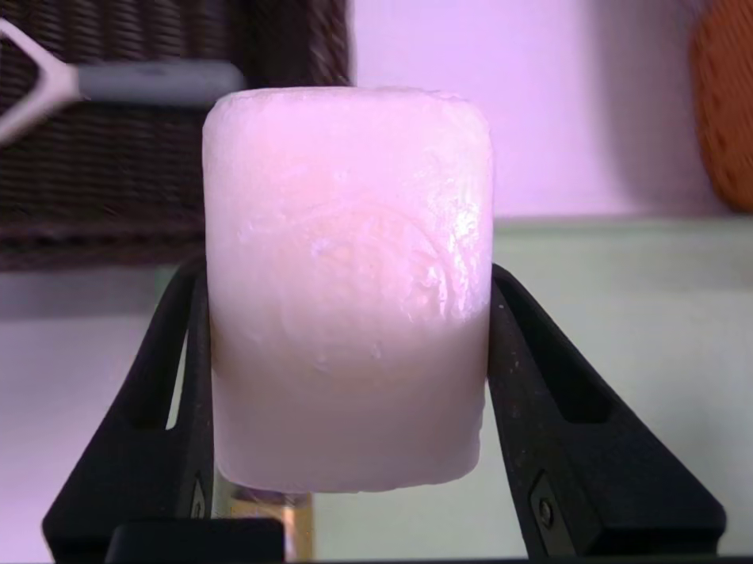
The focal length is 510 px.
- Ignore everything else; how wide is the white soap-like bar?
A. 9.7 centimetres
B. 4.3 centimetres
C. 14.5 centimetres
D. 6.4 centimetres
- D. 6.4 centimetres
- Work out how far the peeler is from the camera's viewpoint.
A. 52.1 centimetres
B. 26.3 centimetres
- B. 26.3 centimetres
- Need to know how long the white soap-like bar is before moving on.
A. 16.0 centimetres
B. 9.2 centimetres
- B. 9.2 centimetres
